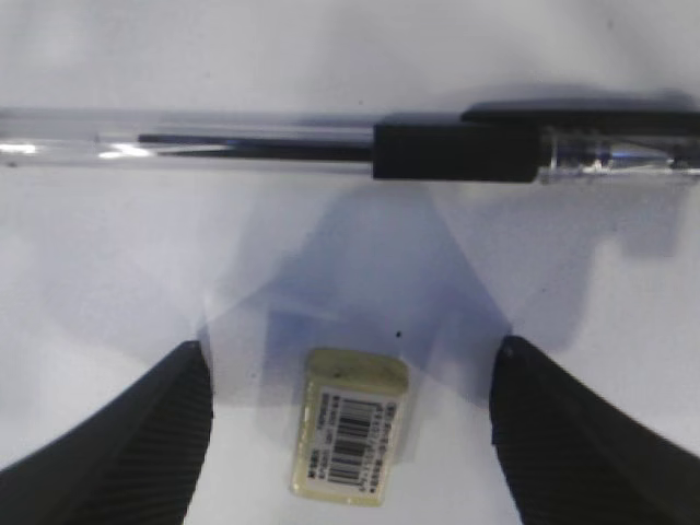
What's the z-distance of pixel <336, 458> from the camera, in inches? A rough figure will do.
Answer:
~5 inches.
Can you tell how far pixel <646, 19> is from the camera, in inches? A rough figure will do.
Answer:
~4 inches.
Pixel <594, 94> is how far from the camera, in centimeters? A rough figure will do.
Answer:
~10 centimeters.
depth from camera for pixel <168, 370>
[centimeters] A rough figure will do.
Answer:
~10 centimeters.
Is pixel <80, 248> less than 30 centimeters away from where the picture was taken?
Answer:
Yes.
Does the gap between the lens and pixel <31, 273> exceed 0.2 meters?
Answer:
No.
